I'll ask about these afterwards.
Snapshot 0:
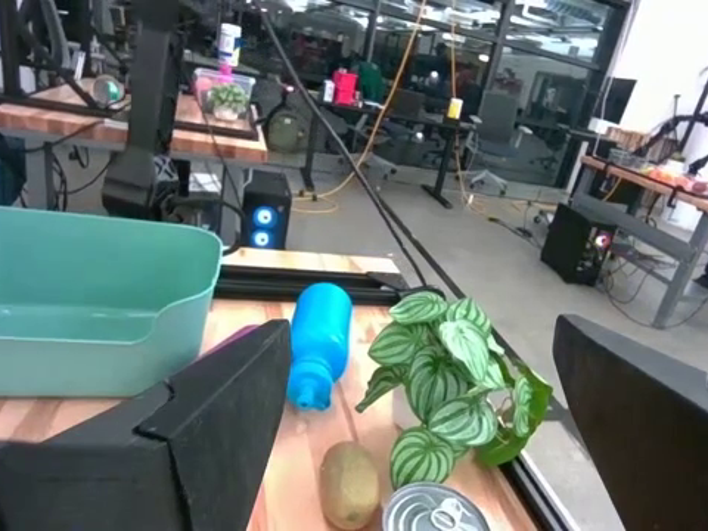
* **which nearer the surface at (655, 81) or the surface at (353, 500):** The surface at (353, 500)
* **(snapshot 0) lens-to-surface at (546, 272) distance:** 11 feet
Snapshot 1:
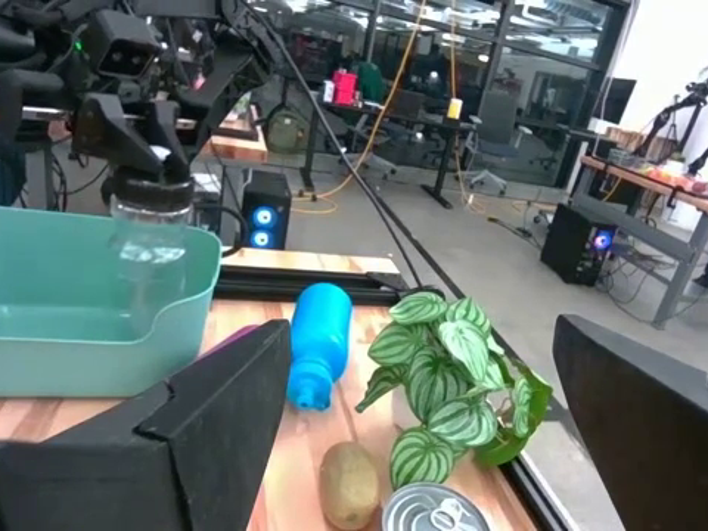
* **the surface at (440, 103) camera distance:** 14 feet
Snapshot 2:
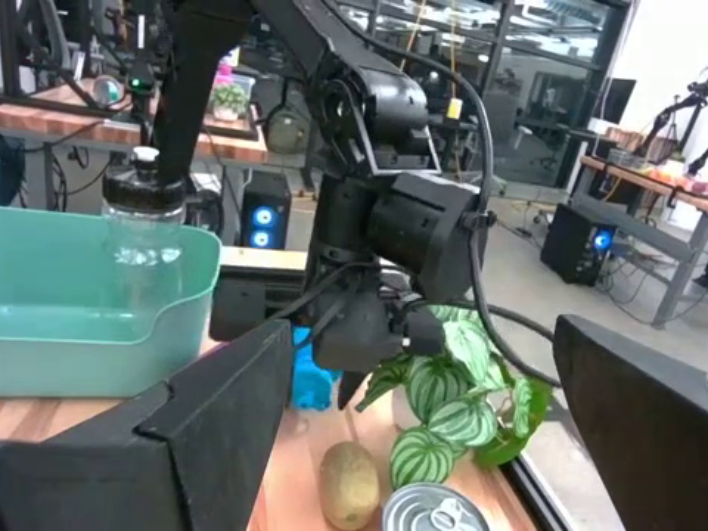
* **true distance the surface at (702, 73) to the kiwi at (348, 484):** 16 feet
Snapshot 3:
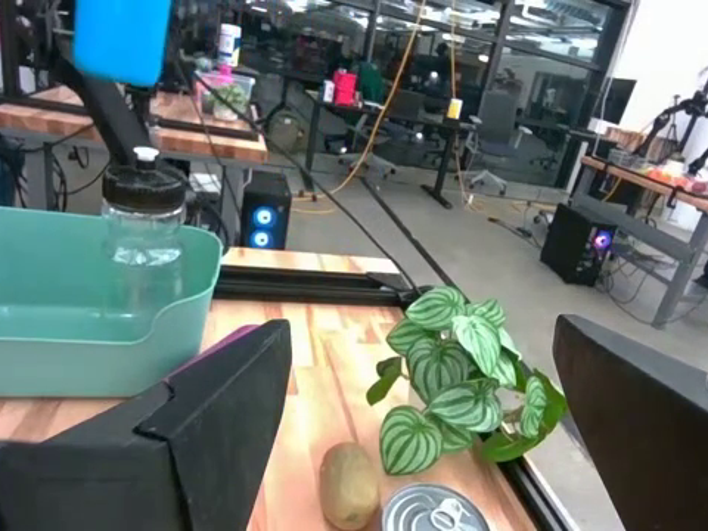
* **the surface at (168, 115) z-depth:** 6 feet
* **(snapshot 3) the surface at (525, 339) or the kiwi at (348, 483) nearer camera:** The kiwi at (348, 483)
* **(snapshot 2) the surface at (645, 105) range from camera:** 14 feet
